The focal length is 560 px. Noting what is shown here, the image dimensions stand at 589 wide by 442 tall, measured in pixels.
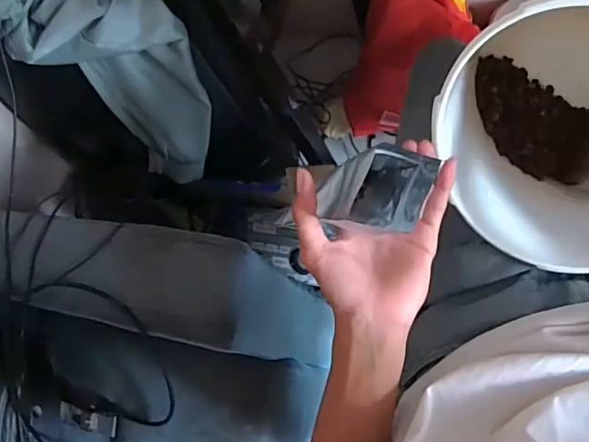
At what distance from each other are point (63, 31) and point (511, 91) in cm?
52.5

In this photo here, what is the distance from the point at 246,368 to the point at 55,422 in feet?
0.944

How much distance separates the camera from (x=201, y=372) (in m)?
0.641

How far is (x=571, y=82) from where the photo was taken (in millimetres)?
573

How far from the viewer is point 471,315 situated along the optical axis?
462 millimetres

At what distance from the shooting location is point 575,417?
32.7 centimetres

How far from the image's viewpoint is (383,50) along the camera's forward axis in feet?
3.239

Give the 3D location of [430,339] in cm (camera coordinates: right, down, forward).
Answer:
(11.8, 10.5, 47.7)

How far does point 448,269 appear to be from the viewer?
0.485 meters

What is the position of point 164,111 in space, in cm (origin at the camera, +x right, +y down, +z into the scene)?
(-18.3, -14.5, 74.4)

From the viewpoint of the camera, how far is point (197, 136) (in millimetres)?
807

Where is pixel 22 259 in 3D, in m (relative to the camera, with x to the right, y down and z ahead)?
(-0.357, 0.044, 0.659)

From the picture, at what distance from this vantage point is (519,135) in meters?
0.570

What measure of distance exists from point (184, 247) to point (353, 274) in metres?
0.244

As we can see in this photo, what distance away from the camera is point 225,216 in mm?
979
